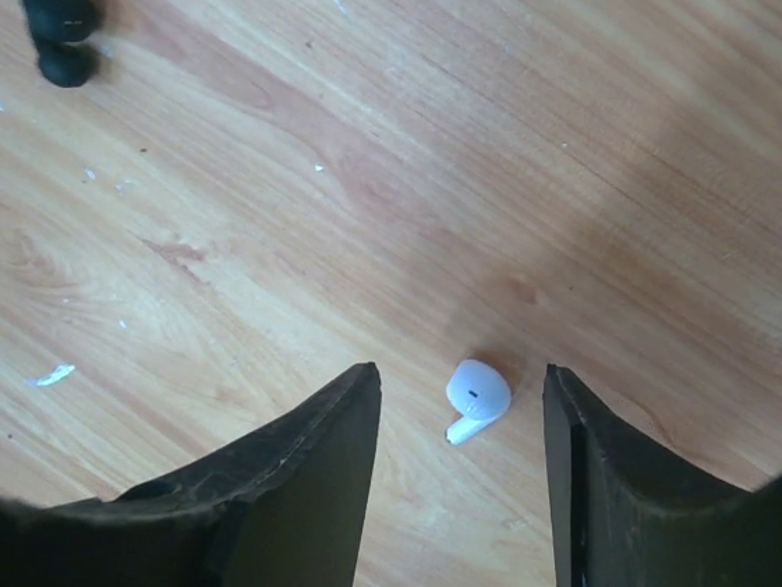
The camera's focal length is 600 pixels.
the black earbud located at (63, 14) left or right of hand = left
end effector to the white stemmed earbud located at (477, 388) axial (centimetres) = 0.7
side shift to align with the white stemmed earbud located at (477, 388) (centimetres) = 0.6 right
remaining TCP advance to the black earbud located at (63, 14) (centimetres) = 7.3
